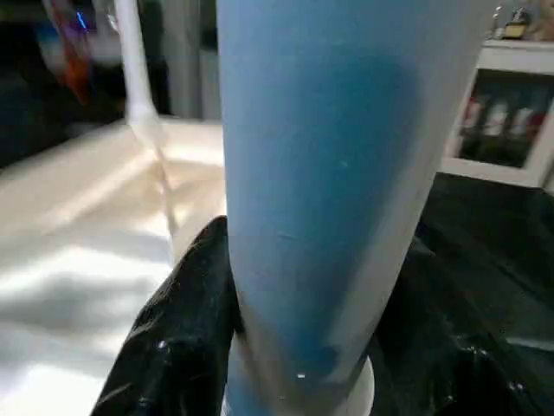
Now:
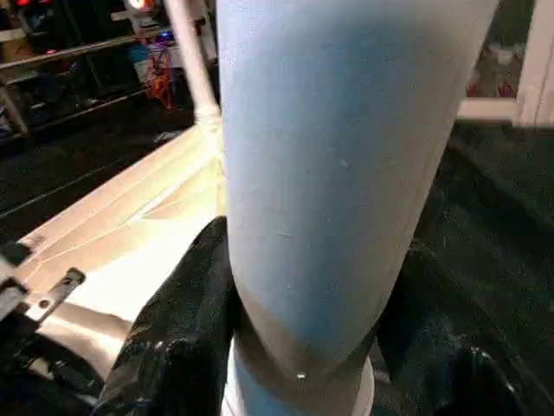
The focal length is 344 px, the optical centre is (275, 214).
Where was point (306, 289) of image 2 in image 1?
moved
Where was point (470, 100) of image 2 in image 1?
hidden
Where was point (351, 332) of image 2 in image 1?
on the gripper
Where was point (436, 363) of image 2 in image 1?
on the gripper
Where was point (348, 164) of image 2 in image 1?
moved
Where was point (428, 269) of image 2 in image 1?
on the gripper
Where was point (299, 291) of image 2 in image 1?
moved
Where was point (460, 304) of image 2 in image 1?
on the gripper
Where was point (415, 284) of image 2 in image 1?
on the gripper
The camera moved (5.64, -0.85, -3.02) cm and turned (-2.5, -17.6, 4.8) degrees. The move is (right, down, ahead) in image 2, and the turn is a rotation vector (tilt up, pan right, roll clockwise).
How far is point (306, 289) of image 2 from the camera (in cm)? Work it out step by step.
In image 1: it moved, so can't triangulate
Estimated depth ~ 6.1 cm
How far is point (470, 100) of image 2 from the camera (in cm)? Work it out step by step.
In image 1: hidden, so can't triangulate
Estimated depth ~ 113.6 cm
